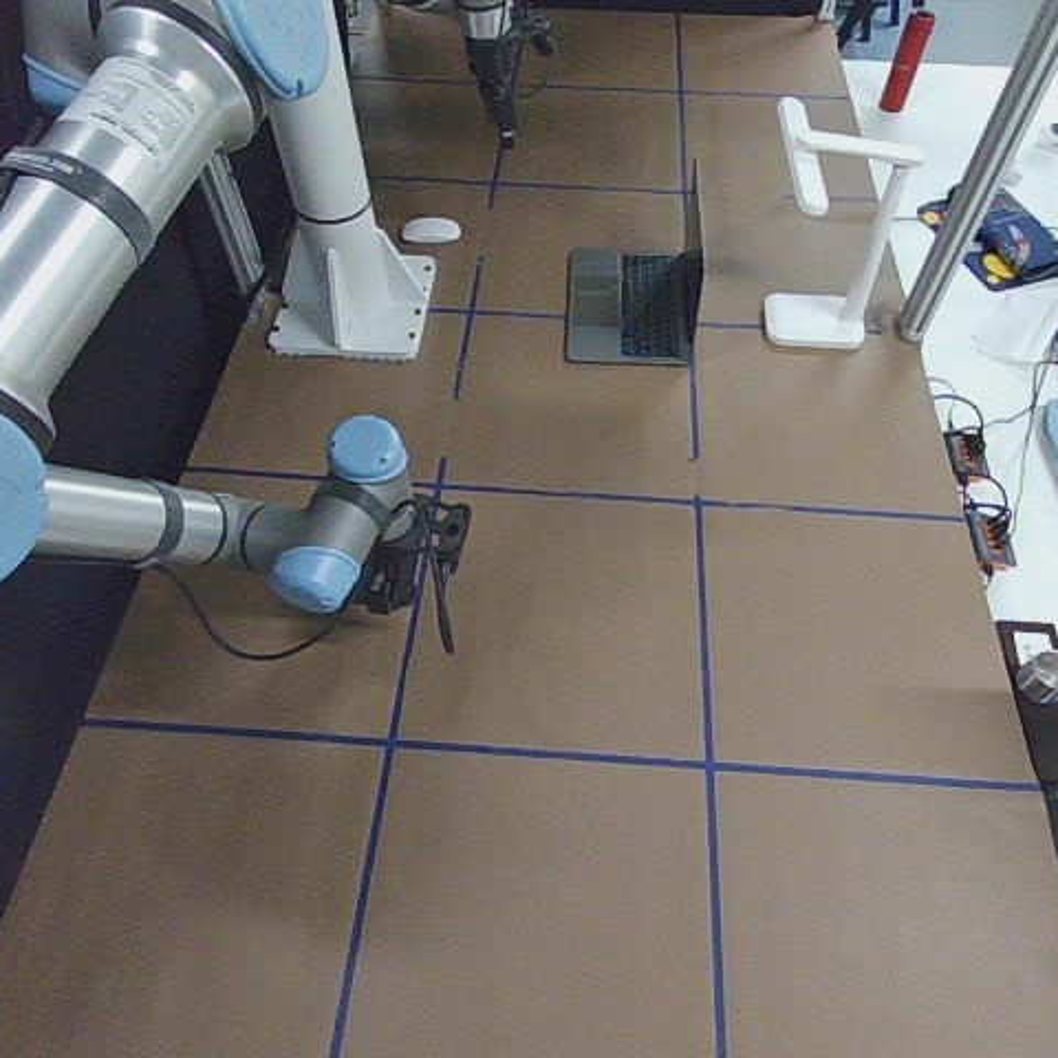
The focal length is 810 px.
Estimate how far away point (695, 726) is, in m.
1.03
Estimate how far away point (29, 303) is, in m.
0.48
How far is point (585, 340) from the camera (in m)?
1.43
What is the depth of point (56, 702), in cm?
115.1
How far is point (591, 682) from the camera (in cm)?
106.9
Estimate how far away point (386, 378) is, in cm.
138.7
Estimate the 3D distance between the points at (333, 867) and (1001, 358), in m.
1.47
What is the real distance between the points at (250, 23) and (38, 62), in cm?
21.2
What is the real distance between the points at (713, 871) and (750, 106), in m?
1.67
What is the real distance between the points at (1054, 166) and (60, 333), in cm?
221.2
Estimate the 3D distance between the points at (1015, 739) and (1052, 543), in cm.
43.5
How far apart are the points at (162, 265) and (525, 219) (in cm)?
68.7
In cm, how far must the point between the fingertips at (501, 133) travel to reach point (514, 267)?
24.3
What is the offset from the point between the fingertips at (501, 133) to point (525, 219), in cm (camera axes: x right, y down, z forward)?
3.6, 6.2, 23.4
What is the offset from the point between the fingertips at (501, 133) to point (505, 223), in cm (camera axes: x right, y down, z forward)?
-0.4, 7.1, 23.4
